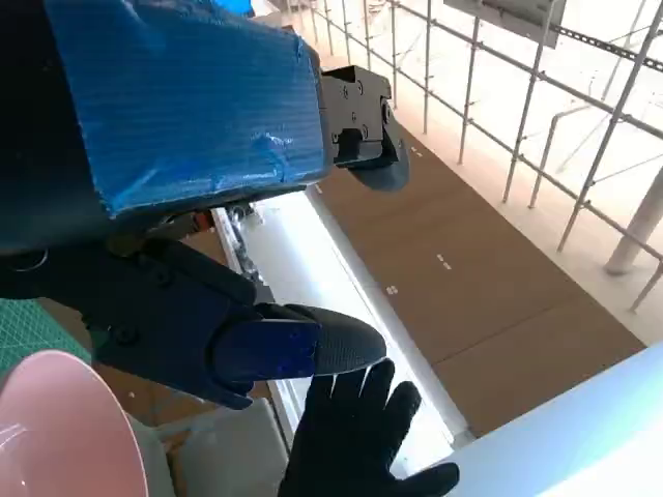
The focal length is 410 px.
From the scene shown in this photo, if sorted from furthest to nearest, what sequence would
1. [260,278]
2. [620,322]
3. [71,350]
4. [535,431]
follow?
[260,278] → [620,322] → [535,431] → [71,350]

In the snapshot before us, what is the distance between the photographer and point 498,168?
3007 millimetres

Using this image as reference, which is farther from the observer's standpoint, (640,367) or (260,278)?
(260,278)

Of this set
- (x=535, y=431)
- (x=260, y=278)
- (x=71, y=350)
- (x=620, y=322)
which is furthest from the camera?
(x=260, y=278)

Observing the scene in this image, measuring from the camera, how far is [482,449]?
1011 mm

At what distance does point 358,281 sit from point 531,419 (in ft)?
4.810

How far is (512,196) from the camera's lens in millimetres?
2816

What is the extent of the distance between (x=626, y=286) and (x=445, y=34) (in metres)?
2.296

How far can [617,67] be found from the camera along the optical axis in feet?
7.310

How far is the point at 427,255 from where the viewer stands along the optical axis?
2.391m

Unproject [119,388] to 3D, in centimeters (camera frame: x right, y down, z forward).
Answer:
(-98.7, 64.6, 188.9)

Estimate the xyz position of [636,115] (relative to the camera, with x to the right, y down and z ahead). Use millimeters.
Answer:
(1696, -751, 2226)

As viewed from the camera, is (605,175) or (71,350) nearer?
(71,350)

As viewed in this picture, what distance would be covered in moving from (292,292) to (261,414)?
3.655 feet

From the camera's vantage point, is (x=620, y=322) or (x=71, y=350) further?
(x=620, y=322)

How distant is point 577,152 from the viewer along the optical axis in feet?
8.344

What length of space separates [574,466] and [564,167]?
2213 millimetres

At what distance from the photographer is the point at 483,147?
312.8 cm

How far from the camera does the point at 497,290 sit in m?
2.162

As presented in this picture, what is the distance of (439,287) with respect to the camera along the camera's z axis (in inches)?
87.77

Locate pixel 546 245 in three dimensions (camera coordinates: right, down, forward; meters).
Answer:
(1.350, -0.032, 2.523)

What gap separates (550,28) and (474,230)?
1.272 metres

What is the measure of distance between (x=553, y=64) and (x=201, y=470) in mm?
2925
